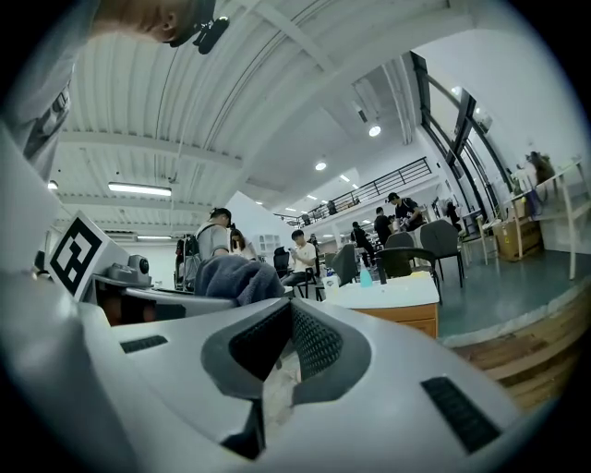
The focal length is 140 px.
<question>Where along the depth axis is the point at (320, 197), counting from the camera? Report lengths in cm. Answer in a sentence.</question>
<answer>From where the picture was taken, the point at (320, 197) is about 721 centimeters away.</answer>
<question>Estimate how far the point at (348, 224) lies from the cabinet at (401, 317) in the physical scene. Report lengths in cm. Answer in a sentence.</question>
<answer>From the cabinet at (401, 317) to the point at (348, 224) it is 624 centimeters.</answer>
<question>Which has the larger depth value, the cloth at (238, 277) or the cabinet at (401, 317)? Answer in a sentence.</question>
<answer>Measured from the camera, the farther of the cloth at (238, 277) and the cabinet at (401, 317) is the cabinet.</answer>
